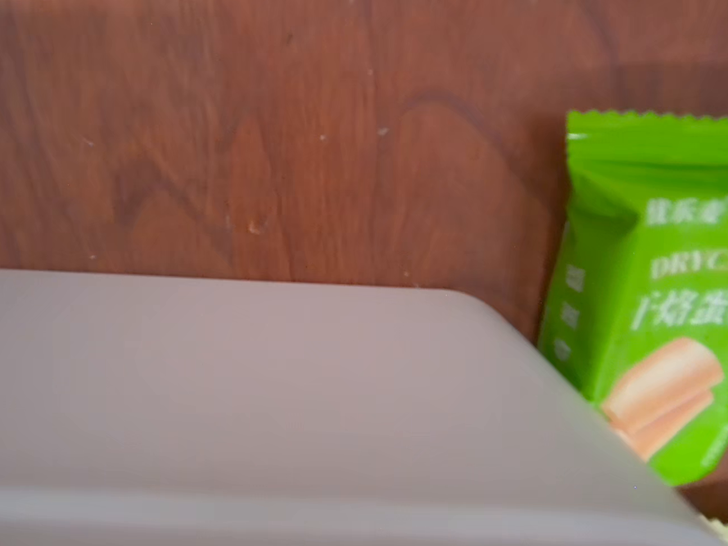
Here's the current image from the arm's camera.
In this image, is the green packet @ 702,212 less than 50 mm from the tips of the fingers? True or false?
false
